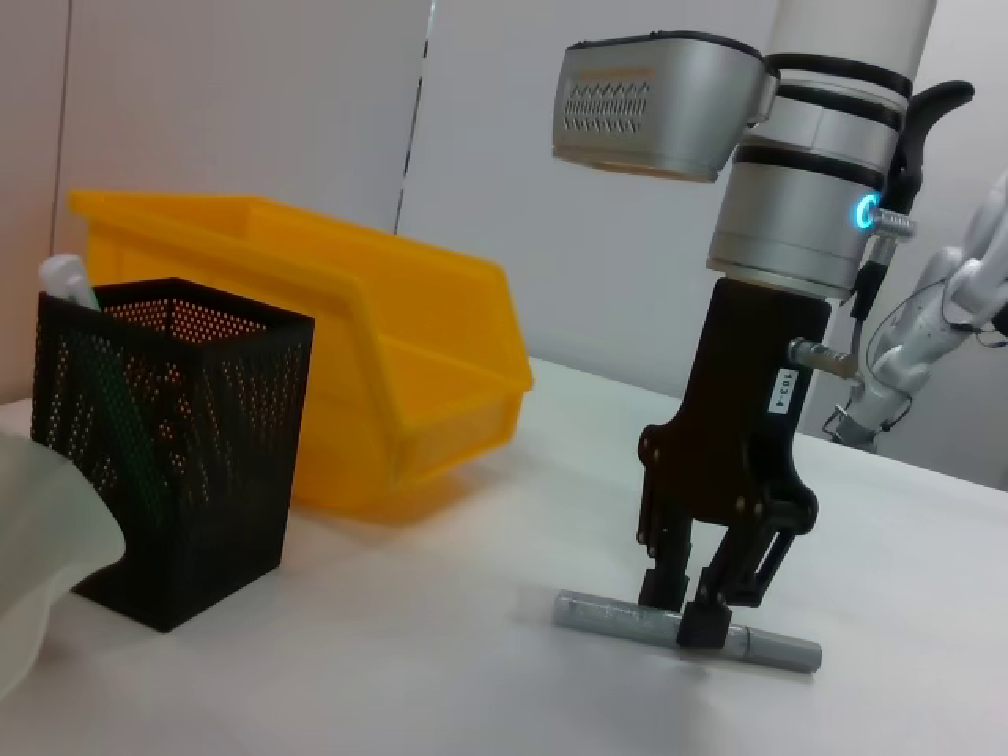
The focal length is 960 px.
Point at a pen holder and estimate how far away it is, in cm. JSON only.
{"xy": [166, 443], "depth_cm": 33.3}
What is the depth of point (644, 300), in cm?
84.5
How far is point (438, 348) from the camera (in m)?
0.560
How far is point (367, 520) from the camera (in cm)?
47.1
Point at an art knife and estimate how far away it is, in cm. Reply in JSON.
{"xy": [607, 616], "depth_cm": 40.5}
